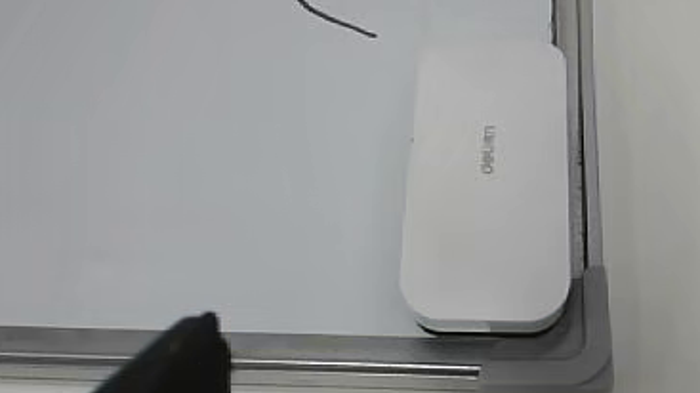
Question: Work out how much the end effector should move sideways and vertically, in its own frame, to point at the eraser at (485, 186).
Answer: Right 10 mm; down 75 mm

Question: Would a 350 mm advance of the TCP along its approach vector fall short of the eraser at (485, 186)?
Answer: No

